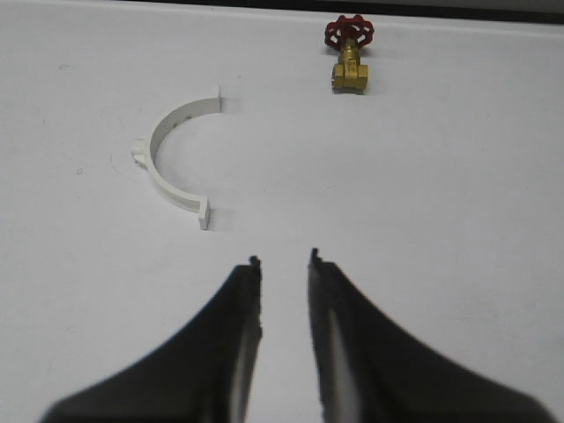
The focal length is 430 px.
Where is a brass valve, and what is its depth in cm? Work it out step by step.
Pixel: (347, 34)
Edge pixels: (349, 18), (349, 88)
Apparent size = 88 - 18 = 70 px
Real size ~ 7.3 cm
Depth = focal length * real size / apparent size = 430 * 7.3 / 70 = 44.8 cm
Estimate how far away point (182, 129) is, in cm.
41.9
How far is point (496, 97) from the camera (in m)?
0.456
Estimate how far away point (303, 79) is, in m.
0.463
